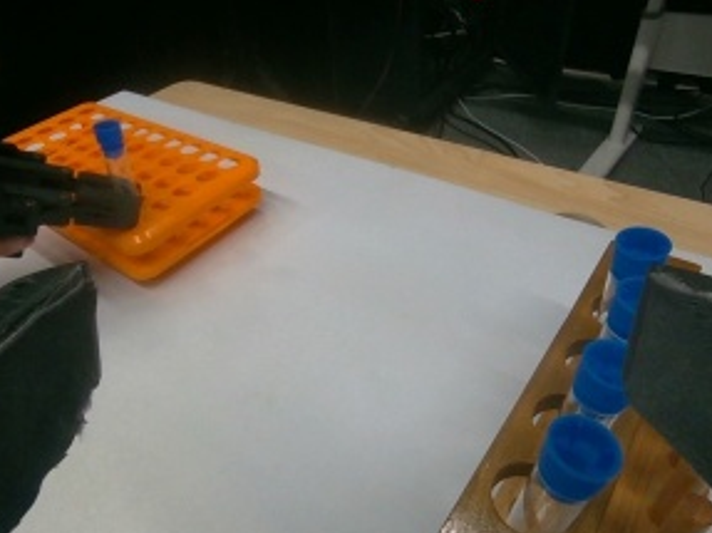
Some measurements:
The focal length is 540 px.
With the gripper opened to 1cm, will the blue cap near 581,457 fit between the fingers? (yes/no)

No.

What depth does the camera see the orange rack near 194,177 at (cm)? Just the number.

39.9

